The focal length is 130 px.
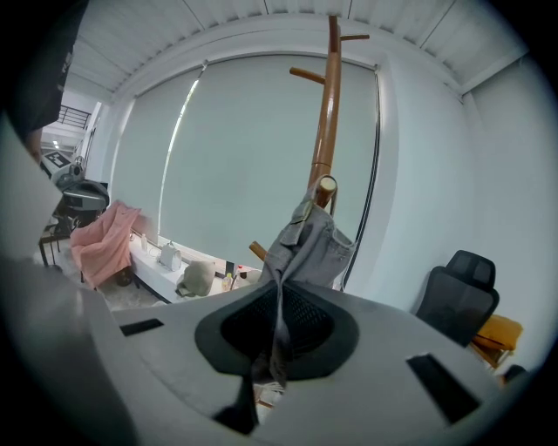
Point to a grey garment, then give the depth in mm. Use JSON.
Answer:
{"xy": [309, 247], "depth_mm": 111}

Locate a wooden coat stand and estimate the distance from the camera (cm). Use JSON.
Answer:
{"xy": [328, 121], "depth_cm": 18.8}

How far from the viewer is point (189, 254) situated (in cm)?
116.9

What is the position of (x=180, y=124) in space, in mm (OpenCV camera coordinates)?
(-1050, -1004, 1009)

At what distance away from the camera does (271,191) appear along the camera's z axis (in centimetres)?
94.8

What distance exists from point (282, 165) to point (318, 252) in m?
0.914

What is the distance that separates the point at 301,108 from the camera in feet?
2.823

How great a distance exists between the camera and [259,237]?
991 millimetres

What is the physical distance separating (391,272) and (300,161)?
0.958m

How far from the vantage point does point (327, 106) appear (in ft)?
0.617

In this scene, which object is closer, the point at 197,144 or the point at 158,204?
the point at 197,144

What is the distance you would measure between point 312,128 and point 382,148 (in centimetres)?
54.3

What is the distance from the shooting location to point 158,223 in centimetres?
113.4

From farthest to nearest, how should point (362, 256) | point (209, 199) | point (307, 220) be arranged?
point (209, 199) → point (362, 256) → point (307, 220)

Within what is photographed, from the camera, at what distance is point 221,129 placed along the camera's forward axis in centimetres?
95.3

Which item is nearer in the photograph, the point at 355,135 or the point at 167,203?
the point at 355,135

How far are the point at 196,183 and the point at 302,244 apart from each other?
1.226m

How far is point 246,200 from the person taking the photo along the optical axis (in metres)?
0.978

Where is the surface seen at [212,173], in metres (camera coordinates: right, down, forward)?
(-0.561, -0.379, 0.997)
